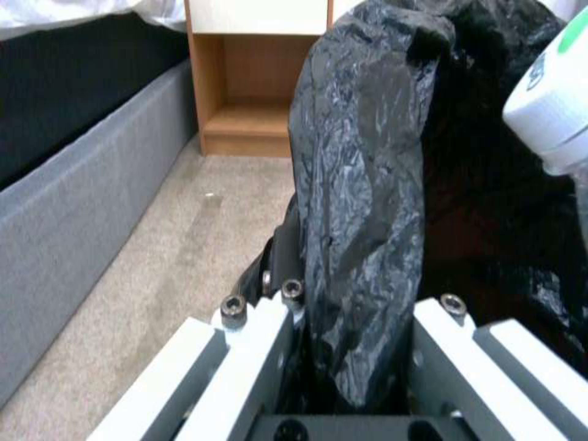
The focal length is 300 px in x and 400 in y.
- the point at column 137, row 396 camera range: 6.7 cm.
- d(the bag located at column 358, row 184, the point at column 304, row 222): 2.5 cm.
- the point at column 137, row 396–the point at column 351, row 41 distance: 10.9 cm.
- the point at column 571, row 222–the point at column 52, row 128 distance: 67.1 cm.
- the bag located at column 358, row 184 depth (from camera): 9.2 cm.
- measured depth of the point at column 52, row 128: 50.1 cm.
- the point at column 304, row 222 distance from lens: 10.8 cm.
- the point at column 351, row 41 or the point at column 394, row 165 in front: The point at column 394, row 165.
